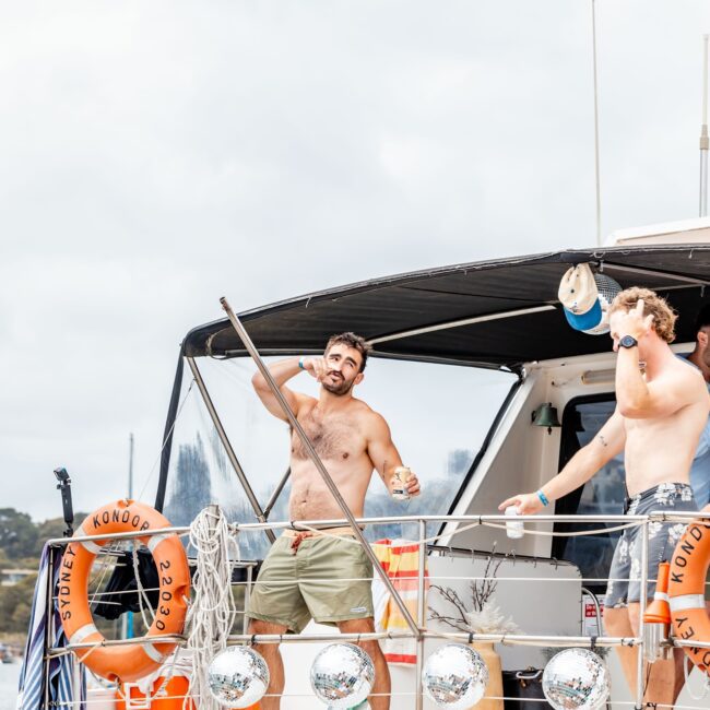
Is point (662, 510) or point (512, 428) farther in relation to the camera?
point (512, 428)

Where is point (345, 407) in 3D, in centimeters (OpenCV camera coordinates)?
(-4, 25, 1177)

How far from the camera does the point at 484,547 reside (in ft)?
47.1

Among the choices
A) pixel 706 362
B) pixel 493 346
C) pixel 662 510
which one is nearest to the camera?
pixel 662 510

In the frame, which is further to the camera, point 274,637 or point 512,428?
point 512,428

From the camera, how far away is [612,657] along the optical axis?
12.4 metres

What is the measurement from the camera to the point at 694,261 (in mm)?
10644

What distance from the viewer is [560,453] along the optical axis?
14988 millimetres

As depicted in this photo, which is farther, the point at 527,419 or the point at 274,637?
the point at 527,419

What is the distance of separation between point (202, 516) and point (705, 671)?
246cm

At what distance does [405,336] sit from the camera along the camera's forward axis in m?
14.3

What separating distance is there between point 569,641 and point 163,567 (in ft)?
7.18

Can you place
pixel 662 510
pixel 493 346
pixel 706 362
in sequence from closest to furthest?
pixel 662 510 → pixel 706 362 → pixel 493 346

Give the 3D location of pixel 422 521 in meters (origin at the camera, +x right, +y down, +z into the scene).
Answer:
(0.27, 0.66, 9.92)

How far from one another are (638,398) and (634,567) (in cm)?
65

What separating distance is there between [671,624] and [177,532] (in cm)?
254

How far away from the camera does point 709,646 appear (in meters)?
8.71

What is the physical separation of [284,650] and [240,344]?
203 cm

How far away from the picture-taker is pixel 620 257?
1050 cm

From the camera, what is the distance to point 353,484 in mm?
11430

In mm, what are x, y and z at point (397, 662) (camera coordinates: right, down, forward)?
(193, 1414, 11474)

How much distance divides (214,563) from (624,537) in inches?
67.3

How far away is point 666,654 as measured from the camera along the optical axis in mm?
9029
